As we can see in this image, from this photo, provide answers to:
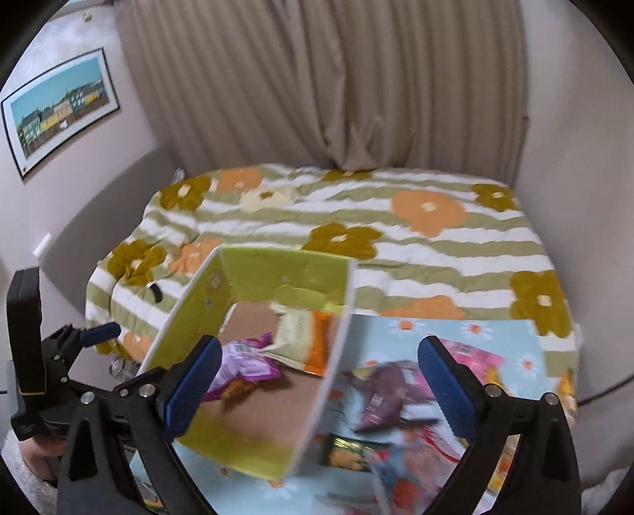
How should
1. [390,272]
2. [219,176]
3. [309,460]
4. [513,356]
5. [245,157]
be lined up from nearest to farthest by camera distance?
[309,460], [513,356], [390,272], [219,176], [245,157]

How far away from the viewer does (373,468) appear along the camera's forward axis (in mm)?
242

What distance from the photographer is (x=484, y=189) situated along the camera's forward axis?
0.898 m

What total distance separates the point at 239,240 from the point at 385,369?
0.817 m

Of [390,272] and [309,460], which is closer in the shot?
[309,460]

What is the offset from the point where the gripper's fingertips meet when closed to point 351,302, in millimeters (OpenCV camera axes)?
(41, 5, 174)

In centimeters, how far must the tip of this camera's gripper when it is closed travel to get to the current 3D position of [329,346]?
26.6

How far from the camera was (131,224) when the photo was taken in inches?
39.71

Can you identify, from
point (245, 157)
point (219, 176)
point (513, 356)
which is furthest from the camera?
point (245, 157)

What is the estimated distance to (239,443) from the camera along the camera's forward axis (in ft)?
0.899

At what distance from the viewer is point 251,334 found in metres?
0.422

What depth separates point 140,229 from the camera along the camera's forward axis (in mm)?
908

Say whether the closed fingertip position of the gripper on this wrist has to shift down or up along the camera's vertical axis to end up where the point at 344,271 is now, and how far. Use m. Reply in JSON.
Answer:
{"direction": "up", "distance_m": 0.033}

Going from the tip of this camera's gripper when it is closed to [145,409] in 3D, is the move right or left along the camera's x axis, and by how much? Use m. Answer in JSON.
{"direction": "left", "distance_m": 0.055}

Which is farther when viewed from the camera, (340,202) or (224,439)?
(340,202)

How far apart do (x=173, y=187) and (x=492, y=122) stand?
5.664ft

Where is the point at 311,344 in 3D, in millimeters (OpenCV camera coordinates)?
(-10, 108, 339)

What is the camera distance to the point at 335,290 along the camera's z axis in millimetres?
398

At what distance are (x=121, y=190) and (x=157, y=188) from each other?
0.826ft

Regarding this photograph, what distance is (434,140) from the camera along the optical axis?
41.36 inches

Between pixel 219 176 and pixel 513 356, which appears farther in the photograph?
pixel 219 176

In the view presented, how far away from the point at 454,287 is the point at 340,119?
84.5cm

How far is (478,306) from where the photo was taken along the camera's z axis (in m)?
0.569

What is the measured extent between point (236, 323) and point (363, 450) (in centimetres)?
31.7

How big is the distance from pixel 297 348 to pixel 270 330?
0.352 ft

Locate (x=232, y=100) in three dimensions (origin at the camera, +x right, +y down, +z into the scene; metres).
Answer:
(-0.475, -0.929, 1.040)

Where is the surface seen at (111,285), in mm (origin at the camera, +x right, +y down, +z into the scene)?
(-845, 67, 722)
